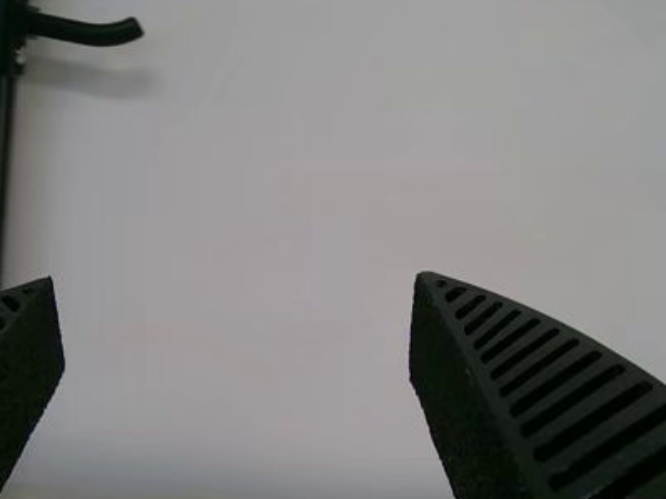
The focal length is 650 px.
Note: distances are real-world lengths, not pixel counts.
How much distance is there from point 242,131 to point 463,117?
6.87 inches

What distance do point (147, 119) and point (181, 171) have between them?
0.045 meters

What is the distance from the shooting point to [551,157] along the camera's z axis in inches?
21.76

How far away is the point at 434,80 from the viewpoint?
1.706ft

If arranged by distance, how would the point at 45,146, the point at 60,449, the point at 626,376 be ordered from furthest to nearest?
the point at 60,449, the point at 45,146, the point at 626,376

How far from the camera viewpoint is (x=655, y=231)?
1.926ft

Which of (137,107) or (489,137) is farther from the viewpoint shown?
(489,137)

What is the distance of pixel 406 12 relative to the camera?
50.5 centimetres

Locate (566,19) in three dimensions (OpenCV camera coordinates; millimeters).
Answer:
(180, -178, 529)

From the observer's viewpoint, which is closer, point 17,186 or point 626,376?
point 626,376

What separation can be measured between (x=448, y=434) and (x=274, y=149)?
41.2 centimetres

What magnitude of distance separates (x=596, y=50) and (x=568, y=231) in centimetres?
14.5

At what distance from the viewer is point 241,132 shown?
19.66 inches

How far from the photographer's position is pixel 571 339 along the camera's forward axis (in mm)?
106

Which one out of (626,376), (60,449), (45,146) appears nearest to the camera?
(626,376)

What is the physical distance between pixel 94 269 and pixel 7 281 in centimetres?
6.7

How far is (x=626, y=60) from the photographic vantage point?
0.545m

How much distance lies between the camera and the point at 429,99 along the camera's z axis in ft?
1.715

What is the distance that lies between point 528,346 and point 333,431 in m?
0.492

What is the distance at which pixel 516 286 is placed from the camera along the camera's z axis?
22.67 inches

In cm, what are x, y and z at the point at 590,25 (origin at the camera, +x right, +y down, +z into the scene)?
(19.9, -17.4, 53.3)

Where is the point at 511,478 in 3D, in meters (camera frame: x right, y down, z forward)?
(0.024, 0.030, 0.087)
